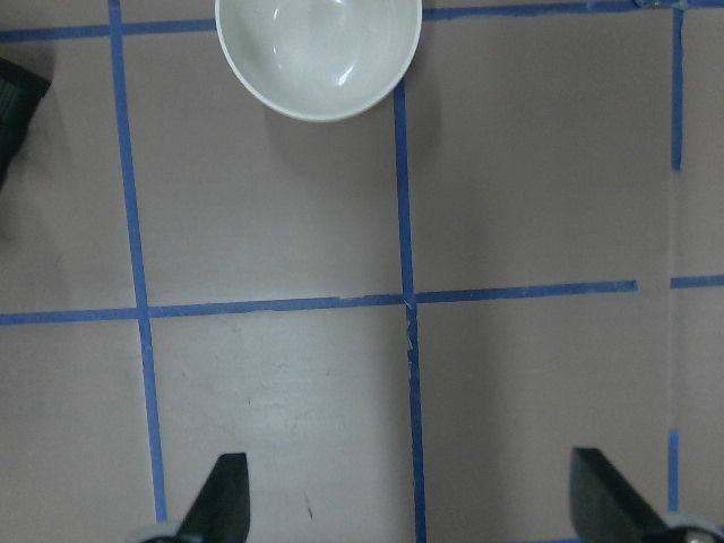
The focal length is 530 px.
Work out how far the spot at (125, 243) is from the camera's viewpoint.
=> Roughly 46.4cm from the viewpoint.
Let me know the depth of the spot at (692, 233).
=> Around 47.5cm.
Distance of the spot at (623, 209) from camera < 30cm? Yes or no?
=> No.
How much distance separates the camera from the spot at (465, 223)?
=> About 46.9cm.
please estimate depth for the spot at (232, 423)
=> About 49.3cm from the camera.
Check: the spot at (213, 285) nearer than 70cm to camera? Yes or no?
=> Yes.
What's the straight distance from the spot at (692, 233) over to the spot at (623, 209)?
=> Roughly 6.9cm in a straight line.
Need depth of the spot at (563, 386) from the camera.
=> Maybe 49.6cm.
